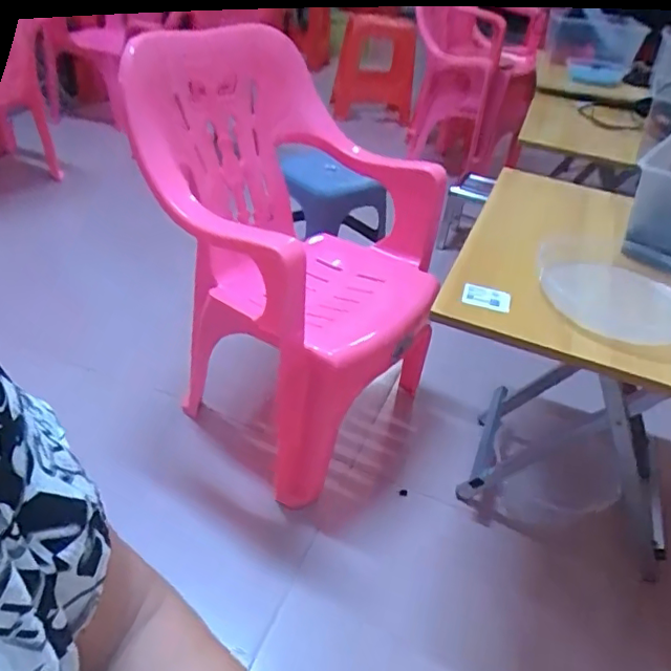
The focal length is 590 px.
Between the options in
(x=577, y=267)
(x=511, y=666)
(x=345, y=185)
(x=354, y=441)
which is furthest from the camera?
(x=345, y=185)

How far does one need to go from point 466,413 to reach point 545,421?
0.166 m

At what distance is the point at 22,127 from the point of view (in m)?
2.266

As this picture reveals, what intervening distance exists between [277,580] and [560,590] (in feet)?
1.646

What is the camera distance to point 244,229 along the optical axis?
0.862 m

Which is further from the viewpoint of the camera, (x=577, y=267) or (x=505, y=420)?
(x=505, y=420)

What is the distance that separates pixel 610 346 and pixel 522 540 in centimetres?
53.0

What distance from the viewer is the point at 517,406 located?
1.249m

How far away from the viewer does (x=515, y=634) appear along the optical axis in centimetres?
105.3

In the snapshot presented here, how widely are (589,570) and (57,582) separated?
3.282ft

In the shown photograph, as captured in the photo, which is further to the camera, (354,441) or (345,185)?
(345,185)

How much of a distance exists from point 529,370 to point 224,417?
0.650 m

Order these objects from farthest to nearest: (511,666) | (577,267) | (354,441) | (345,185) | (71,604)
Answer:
(345,185) > (354,441) > (511,666) > (577,267) > (71,604)

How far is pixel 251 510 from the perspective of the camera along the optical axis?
110.2 centimetres

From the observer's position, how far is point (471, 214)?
6.298 feet

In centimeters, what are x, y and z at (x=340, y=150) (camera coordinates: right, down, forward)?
(1.0, -40.0, 127.1)

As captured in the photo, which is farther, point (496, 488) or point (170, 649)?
point (496, 488)

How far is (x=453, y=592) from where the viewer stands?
111.2 cm

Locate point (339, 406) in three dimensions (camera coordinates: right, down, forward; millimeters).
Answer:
(7, 132, 1099)

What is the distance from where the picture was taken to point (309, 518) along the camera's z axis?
121.3 centimetres

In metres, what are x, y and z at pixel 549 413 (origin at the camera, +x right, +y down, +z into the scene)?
(0.449, 0.164, 1.233)

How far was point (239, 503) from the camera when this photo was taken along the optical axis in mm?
1111

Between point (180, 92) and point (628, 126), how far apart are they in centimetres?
112.3
